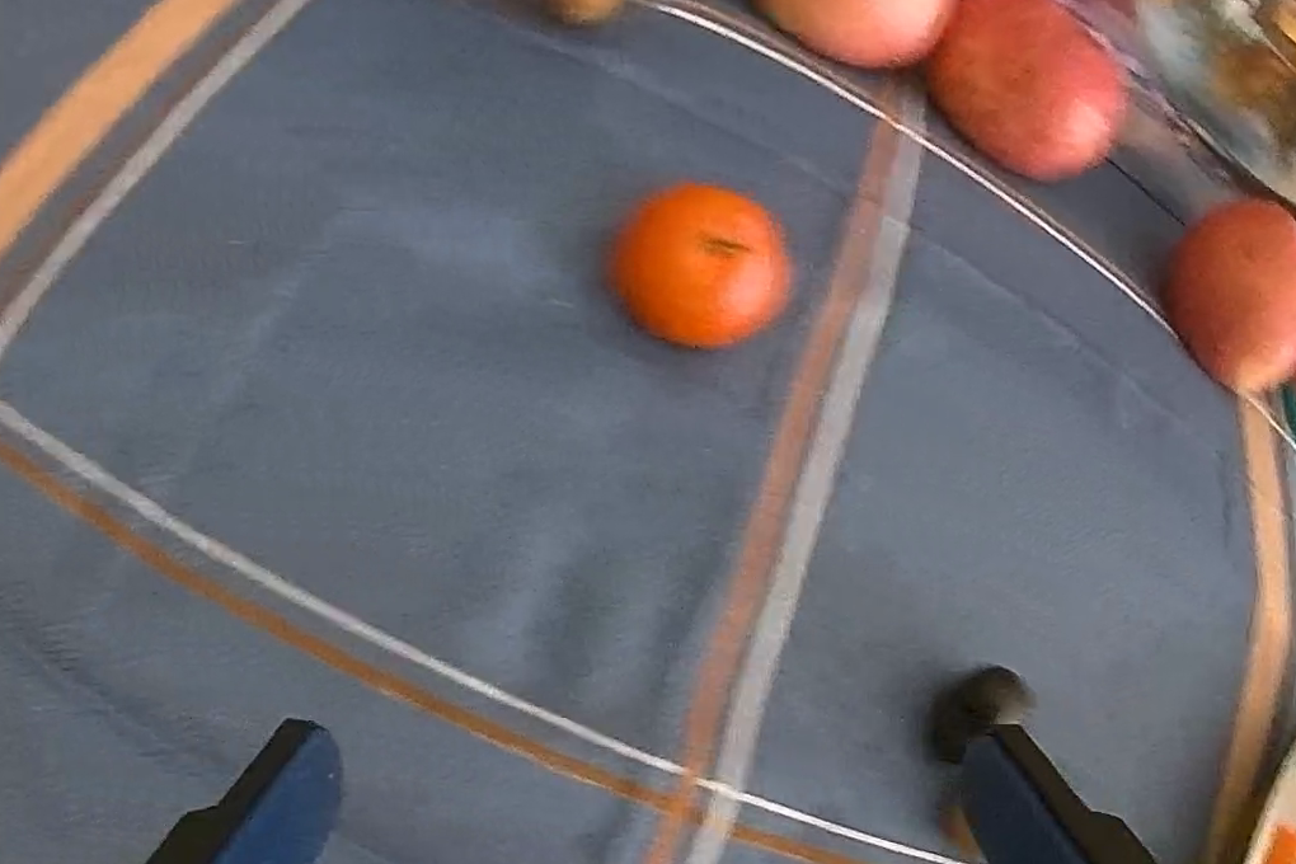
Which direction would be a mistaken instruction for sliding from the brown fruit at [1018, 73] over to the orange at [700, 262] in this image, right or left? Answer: Right.
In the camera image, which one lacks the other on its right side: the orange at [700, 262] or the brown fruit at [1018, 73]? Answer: The brown fruit.
